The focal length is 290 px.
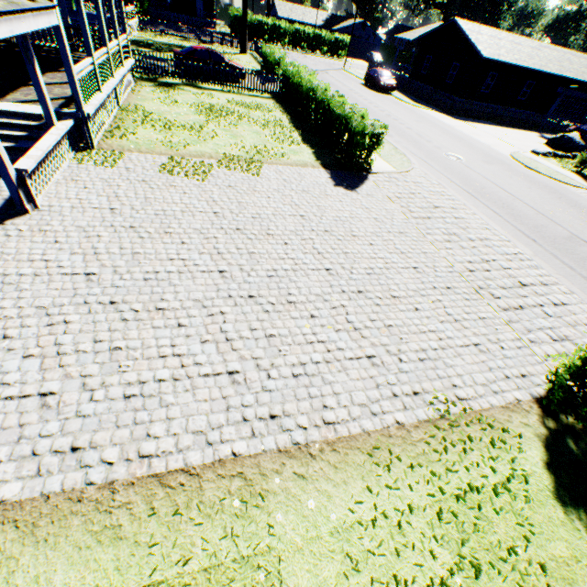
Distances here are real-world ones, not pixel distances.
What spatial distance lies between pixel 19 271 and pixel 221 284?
366 cm

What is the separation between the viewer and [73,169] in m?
8.46

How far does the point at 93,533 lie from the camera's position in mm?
3104

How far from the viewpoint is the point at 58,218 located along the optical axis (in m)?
6.74

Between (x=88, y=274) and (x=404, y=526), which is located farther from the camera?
(x=88, y=274)

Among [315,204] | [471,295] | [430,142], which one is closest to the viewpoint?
[471,295]

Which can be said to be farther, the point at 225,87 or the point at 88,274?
the point at 225,87

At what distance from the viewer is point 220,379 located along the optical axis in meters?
4.60

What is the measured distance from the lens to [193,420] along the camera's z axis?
409 centimetres

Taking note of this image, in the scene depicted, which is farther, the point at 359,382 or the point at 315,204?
the point at 315,204

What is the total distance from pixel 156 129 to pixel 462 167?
49.1 feet

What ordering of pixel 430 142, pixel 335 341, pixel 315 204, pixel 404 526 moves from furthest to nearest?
pixel 430 142
pixel 315 204
pixel 335 341
pixel 404 526

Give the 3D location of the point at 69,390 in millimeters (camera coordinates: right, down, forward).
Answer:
(-3128, 1350, 4094)

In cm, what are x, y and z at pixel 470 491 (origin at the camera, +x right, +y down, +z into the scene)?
(244, 272, 404)

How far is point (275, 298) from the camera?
610 centimetres

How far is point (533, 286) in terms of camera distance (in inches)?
316

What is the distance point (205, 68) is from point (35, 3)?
14.2 meters

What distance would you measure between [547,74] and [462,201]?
32.1 m

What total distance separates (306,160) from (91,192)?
8.02 meters

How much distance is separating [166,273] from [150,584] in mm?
4721

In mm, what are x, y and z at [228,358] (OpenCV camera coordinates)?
(-1078, 1078, 4895)

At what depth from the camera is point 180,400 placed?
426 cm

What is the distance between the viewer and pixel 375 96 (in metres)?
28.0
